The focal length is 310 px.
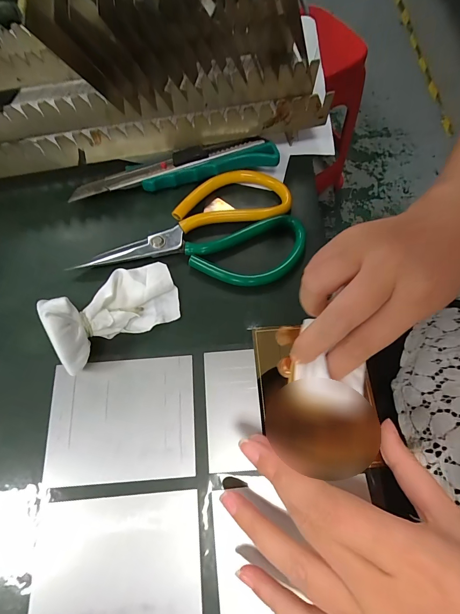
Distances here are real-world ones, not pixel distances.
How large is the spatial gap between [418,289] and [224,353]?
13.1 cm

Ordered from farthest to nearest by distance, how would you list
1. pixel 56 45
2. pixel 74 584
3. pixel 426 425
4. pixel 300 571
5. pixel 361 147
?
pixel 361 147
pixel 426 425
pixel 56 45
pixel 74 584
pixel 300 571

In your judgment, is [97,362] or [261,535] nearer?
[261,535]

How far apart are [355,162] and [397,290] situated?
1.174 metres

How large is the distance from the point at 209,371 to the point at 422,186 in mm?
1270

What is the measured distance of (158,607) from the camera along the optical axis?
0.179 metres

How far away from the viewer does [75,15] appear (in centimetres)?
19.9

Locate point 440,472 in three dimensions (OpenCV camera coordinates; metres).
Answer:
(0.182, 0.143, 0.269)

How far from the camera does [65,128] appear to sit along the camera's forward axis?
0.279 meters

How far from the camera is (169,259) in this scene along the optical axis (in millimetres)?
254

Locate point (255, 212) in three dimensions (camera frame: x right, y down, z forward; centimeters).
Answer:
(2.2, -8.0, 26.4)

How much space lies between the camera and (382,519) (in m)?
0.141

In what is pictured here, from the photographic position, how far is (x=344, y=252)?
0.189m

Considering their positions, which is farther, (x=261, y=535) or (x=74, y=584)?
(x=74, y=584)

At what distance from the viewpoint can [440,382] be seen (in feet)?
0.973

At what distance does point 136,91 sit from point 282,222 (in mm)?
156

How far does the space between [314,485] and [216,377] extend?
0.099 m

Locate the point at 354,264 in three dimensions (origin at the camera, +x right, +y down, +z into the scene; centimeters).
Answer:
(7.2, -2.5, 18.0)

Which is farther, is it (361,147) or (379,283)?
(361,147)

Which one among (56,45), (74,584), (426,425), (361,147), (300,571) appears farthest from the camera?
(361,147)

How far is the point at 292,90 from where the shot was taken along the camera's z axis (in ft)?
0.936

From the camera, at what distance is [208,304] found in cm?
24.8

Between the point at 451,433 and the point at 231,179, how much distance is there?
29.5cm
